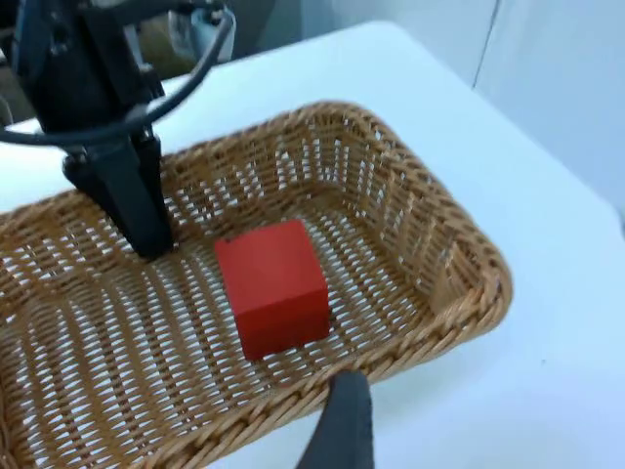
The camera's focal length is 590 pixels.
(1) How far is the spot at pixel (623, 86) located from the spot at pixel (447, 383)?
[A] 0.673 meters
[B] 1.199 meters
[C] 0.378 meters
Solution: C
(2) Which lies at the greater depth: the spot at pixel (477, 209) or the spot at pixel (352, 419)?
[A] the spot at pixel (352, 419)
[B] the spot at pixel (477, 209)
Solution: B
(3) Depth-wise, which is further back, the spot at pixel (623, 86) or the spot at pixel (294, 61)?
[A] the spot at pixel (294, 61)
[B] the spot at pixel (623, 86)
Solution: A
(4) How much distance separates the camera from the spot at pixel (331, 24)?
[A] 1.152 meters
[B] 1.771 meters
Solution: A
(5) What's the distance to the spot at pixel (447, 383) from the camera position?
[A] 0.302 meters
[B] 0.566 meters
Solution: B
